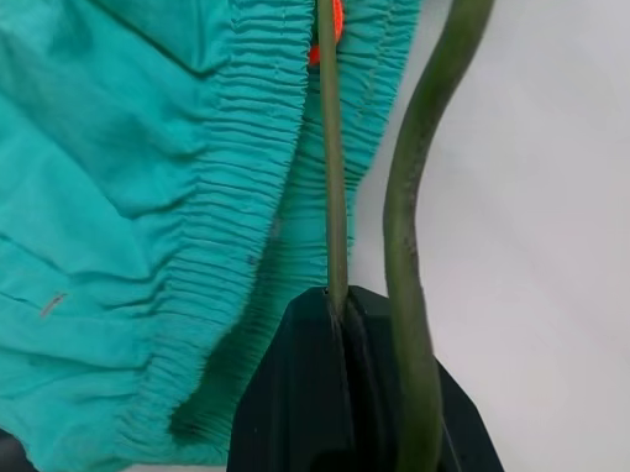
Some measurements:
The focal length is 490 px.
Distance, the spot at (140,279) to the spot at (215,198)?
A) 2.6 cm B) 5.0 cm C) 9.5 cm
A
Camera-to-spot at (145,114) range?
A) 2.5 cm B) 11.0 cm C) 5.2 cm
B
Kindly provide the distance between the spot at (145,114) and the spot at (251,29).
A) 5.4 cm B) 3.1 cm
B
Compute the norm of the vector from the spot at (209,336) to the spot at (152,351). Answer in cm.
1.5 cm
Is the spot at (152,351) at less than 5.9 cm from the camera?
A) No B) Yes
A
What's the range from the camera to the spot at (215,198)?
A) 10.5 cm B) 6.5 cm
A
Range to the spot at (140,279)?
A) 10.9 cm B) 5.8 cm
A
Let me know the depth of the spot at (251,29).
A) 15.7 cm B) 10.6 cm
B
